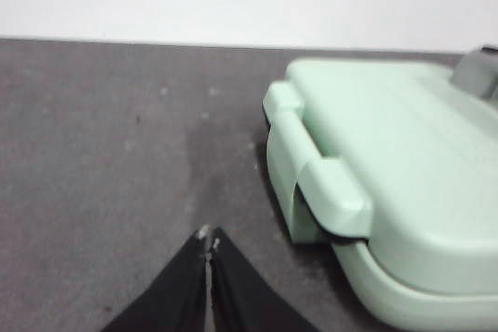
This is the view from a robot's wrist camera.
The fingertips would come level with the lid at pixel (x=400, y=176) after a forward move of four inches.
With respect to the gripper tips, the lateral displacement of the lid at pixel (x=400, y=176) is four inches right.
